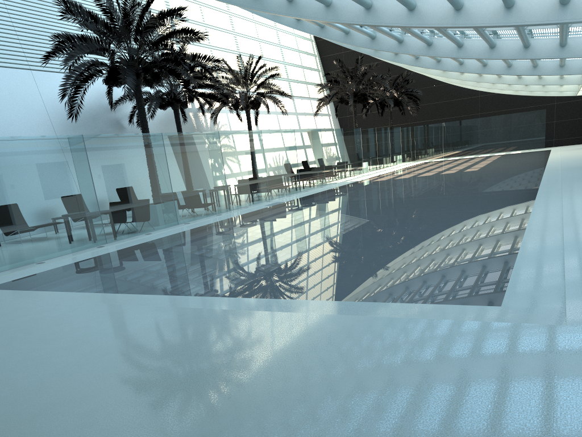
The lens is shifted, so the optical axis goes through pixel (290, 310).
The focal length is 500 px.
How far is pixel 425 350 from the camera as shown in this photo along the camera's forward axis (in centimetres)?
398

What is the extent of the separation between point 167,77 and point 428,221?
50.2 ft

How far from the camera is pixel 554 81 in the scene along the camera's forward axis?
2461 centimetres

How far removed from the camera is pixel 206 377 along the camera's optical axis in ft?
13.0

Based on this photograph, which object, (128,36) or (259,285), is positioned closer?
(259,285)

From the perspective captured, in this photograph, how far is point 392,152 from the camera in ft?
112

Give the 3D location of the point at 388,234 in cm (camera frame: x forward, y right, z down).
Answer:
(952, 187, -146)

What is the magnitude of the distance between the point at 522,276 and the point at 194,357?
12.9 ft

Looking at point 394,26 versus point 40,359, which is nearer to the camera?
point 40,359

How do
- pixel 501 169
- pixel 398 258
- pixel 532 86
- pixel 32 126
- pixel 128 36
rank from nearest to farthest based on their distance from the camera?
pixel 398 258, pixel 128 36, pixel 32 126, pixel 501 169, pixel 532 86

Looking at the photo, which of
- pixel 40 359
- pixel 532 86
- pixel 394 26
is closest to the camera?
pixel 40 359

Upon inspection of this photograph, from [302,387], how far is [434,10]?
986 cm

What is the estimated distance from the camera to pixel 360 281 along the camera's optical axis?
6423 mm

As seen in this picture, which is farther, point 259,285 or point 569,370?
point 259,285

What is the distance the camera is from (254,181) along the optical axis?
18720 millimetres

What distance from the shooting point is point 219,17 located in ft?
97.2

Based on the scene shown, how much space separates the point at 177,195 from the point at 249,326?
430 inches

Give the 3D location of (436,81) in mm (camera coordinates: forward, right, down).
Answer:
(38393, 11252, -17780)

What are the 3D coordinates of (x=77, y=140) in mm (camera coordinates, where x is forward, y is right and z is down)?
(11755, -5063, -4041)

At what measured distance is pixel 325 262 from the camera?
7776 mm

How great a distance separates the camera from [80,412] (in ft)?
11.9

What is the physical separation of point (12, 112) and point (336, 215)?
41.2 feet

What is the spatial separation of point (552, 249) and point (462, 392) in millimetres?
4536
